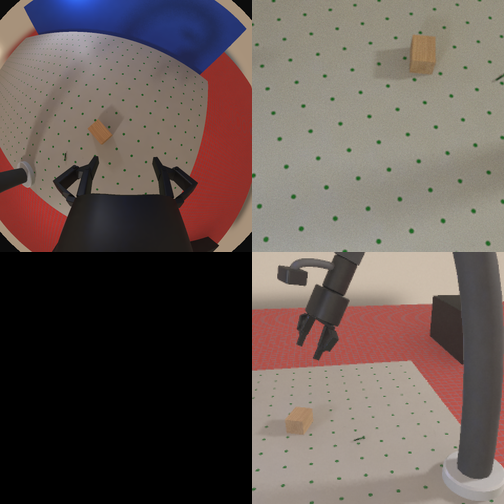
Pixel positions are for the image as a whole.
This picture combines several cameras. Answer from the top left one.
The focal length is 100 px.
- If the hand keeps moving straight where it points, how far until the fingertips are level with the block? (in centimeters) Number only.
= 10.2
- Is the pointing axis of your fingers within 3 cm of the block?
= No.
